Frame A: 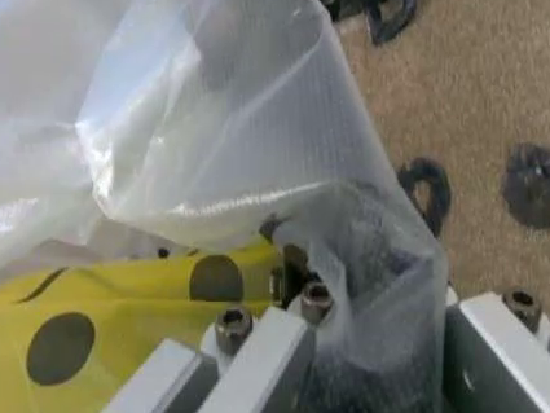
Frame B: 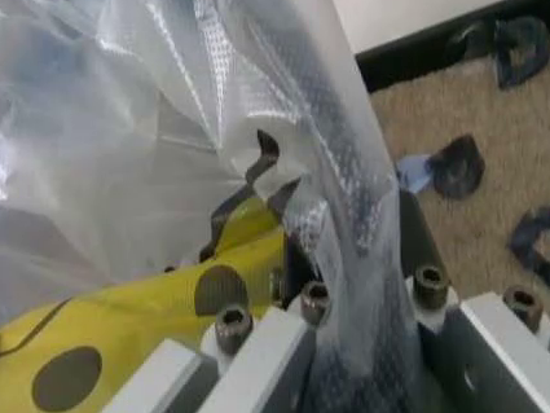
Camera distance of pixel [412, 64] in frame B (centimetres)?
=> 52.2
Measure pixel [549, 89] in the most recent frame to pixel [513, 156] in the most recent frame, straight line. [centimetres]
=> 7.2
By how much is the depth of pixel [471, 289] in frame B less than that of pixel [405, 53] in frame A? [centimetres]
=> 6.4
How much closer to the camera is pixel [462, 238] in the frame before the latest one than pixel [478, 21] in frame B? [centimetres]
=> 8.8
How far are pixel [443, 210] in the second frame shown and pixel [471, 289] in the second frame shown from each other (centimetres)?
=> 7.3
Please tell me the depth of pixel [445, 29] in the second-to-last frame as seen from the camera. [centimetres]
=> 45.0
